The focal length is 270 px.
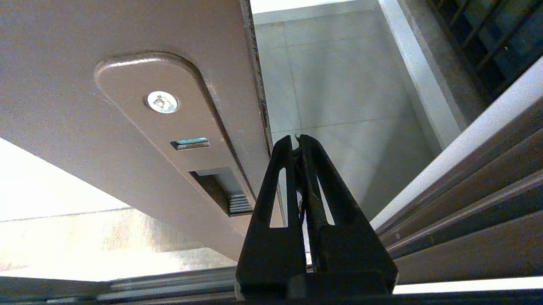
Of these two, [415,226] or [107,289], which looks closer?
[415,226]

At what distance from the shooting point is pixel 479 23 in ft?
3.585

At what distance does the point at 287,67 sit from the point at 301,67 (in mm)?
82

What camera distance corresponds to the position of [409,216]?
419 millimetres

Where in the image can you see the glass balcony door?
(127, 98)

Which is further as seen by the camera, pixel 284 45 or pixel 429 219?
pixel 284 45

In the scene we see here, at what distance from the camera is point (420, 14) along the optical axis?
4.282 feet

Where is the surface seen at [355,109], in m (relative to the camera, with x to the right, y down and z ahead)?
(0.433, -0.232, 1.436)

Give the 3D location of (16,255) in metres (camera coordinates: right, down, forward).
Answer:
(-1.146, 0.457, 1.203)

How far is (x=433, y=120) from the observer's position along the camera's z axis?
4.070ft

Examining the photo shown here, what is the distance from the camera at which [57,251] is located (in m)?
1.209

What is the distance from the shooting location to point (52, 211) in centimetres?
128.3

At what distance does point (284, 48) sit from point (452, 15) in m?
0.871

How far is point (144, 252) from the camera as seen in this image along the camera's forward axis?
119.9 centimetres

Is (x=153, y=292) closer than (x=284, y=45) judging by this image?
Yes

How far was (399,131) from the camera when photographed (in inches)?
53.20

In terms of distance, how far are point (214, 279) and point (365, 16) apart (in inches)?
68.38

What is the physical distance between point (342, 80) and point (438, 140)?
1.932 ft
